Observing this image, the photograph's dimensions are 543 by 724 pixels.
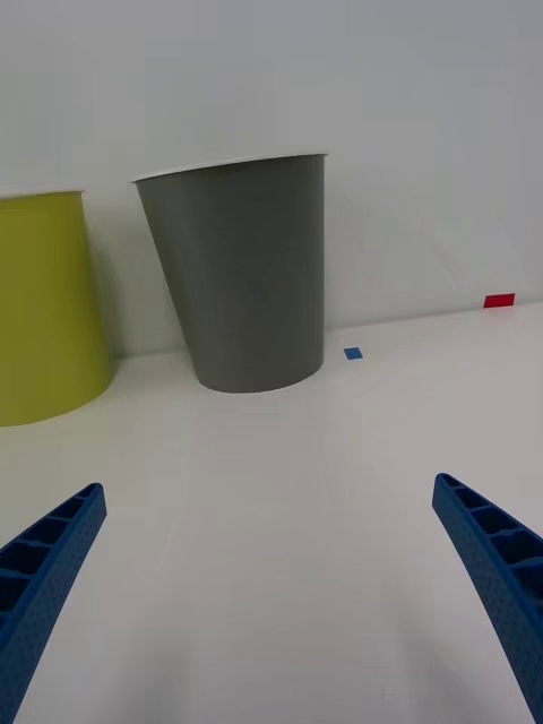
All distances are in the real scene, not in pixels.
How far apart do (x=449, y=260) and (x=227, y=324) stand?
36.3 cm

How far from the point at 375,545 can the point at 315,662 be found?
7.8 centimetres

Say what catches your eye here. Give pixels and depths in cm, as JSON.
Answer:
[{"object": "gray bin", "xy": [244, 277], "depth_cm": 42.4}]

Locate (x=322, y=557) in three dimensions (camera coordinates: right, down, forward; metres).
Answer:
(0.031, 0.114, 0.258)

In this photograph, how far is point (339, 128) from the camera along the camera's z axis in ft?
1.810

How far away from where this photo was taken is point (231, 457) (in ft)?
1.208

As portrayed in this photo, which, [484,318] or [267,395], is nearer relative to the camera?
[267,395]

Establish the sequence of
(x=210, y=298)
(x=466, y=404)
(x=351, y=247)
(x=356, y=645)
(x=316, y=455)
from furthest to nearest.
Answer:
(x=351, y=247) > (x=210, y=298) > (x=466, y=404) > (x=316, y=455) > (x=356, y=645)

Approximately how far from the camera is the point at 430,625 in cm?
21.1

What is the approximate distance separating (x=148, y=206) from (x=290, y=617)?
368mm

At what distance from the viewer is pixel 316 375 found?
50.2 centimetres

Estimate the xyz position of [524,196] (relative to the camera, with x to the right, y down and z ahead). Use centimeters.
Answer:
(34.6, -22.7, 59.8)

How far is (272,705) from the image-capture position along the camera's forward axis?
0.187 meters

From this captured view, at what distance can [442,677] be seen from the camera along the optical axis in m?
0.189

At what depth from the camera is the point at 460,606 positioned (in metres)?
0.218

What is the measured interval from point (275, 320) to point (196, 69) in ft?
1.060

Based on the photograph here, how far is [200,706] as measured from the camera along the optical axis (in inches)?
7.49

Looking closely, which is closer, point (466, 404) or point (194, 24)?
point (466, 404)
